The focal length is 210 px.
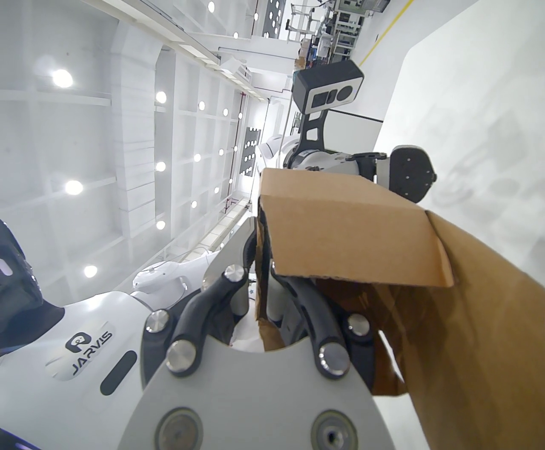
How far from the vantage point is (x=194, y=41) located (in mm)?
3772

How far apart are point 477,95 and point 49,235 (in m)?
4.781

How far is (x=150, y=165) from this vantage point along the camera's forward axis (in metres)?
4.379

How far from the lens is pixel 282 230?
8.2cm

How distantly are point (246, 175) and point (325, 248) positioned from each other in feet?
23.325

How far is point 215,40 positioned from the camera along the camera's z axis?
4233mm

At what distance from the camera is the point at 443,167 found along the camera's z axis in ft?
0.876

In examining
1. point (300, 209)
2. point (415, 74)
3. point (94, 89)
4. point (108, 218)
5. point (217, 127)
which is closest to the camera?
point (300, 209)

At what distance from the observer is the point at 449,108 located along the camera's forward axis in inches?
10.76

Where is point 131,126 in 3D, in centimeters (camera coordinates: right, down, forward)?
(-260.8, -160.8, 374.9)

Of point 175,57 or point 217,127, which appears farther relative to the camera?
point 217,127

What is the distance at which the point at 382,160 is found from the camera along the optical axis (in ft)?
0.685

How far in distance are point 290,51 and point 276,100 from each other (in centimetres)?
201.3

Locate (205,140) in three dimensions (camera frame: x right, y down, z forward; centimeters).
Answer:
(-180.4, -204.3, 582.5)

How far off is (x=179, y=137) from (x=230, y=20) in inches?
116.31

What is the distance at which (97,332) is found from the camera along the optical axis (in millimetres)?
304

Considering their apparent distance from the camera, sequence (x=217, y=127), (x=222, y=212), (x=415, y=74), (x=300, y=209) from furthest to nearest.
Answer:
(x=222, y=212), (x=217, y=127), (x=415, y=74), (x=300, y=209)

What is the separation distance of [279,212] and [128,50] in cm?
471.0

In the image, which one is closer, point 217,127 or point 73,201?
point 73,201

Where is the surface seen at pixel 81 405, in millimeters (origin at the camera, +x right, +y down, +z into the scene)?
(-257, 269, 237)

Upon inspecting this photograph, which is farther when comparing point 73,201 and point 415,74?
point 73,201

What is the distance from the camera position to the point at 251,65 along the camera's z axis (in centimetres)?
442.8

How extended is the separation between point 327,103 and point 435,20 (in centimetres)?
196.7
